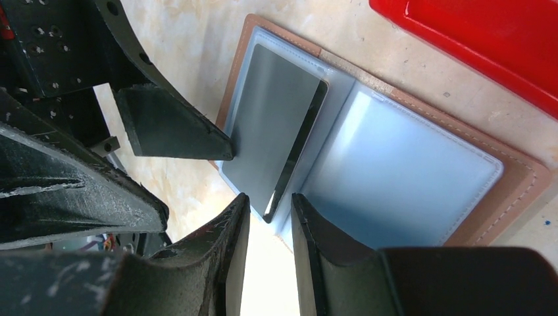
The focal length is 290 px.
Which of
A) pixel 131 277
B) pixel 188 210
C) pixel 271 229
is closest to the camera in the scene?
pixel 131 277

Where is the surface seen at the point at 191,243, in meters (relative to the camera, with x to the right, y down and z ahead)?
(-0.026, 0.025, 0.084)

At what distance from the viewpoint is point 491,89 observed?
0.320ft

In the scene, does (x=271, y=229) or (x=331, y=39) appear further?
(x=271, y=229)

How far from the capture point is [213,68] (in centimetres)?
20.3

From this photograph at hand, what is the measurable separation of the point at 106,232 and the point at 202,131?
0.248ft

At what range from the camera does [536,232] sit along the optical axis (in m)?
0.092

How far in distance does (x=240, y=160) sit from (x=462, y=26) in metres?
0.132

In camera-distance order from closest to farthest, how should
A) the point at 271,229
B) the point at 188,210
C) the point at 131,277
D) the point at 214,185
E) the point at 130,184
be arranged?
the point at 131,277, the point at 130,184, the point at 271,229, the point at 214,185, the point at 188,210

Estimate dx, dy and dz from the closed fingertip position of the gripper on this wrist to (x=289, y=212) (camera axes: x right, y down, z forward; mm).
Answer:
(10, 9, 11)

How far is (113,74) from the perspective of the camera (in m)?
0.170

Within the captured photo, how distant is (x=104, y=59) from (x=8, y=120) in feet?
0.273

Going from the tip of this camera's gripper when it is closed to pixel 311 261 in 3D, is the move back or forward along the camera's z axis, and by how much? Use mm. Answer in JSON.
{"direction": "back", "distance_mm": 69}

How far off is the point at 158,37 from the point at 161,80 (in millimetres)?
113

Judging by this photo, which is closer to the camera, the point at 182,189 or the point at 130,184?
the point at 130,184

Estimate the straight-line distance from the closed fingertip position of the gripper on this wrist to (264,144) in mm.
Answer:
32

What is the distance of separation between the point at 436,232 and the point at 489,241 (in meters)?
0.017

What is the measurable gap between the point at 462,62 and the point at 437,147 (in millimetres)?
40

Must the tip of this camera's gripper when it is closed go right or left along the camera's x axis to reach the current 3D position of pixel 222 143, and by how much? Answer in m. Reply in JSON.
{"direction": "left", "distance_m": 0.031}

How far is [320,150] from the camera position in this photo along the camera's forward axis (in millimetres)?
141

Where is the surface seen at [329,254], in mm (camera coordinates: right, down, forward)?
(13, 24, 72)

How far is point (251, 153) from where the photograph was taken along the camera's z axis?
0.556ft

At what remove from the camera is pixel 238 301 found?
109 millimetres

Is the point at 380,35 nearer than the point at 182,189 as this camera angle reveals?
Yes

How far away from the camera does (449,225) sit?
107 mm

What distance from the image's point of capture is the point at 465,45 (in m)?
0.073

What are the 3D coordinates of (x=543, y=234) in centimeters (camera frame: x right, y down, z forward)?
(8.6, 2.4, 9.1)
